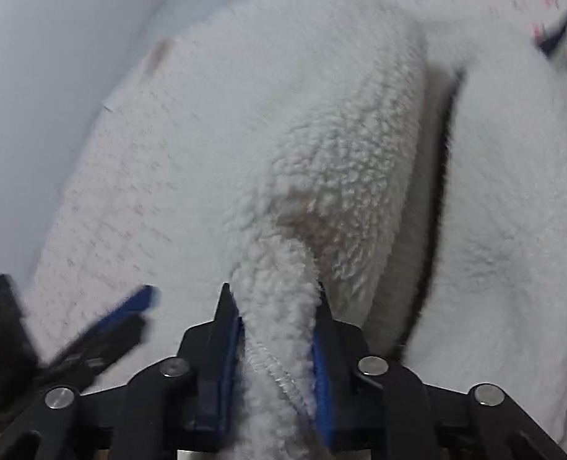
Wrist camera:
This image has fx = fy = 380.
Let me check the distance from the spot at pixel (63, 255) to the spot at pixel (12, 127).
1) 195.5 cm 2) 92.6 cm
2
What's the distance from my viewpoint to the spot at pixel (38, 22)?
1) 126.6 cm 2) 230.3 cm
1
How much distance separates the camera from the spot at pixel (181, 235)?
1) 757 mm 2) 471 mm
2
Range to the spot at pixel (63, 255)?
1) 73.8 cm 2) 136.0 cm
1
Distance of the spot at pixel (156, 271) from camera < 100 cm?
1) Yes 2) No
1
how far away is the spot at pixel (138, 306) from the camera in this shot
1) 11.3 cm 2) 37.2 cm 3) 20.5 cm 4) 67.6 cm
3
